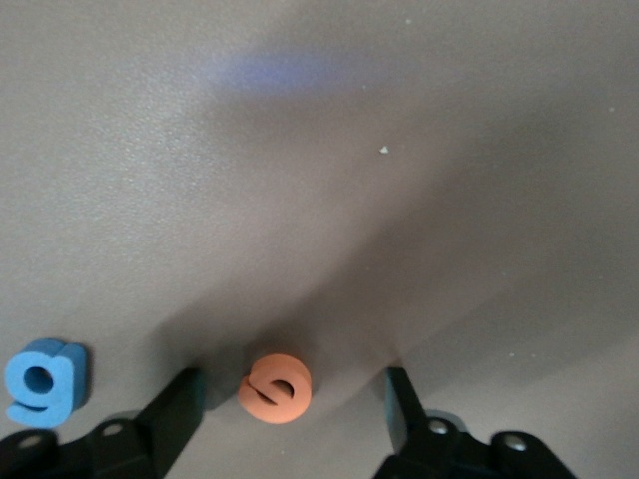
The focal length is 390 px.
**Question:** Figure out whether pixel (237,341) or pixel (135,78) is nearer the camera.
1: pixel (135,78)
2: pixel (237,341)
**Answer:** 1

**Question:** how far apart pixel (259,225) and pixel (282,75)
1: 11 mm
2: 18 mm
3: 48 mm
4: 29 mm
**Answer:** 3

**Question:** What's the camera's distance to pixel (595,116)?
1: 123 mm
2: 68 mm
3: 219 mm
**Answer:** 1

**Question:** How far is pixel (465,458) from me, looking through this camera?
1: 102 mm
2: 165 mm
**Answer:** 1

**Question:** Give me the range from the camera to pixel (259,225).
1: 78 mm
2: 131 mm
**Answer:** 2

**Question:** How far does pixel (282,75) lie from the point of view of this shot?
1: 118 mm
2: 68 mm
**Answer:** 1

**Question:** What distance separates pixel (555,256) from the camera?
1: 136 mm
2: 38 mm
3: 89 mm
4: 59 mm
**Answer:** 1

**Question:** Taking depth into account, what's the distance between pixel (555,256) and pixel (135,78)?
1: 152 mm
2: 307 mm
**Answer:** 1

